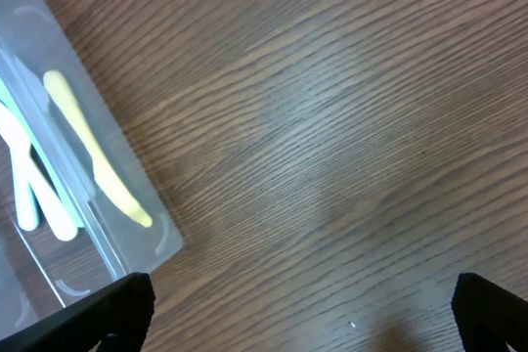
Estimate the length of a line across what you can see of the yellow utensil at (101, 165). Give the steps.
Real size ≈ 17.1 cm
Opposite edges: (45, 73), (137, 222)
Size in the image = √((137 − 45)² + (222 − 73)²) = 175 px
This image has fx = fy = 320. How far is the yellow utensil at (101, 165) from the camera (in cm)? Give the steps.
Depth = focal length × real size / size in the image = 320 × 17.1 / 175 = 31.3 cm
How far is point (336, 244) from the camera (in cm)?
27.4
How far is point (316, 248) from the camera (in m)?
0.278
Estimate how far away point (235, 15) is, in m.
0.272
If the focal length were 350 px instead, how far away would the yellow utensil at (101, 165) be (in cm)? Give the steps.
Depth = focal length × real size / size in the image = 350 × 17.1 / 175 = 34.2 cm
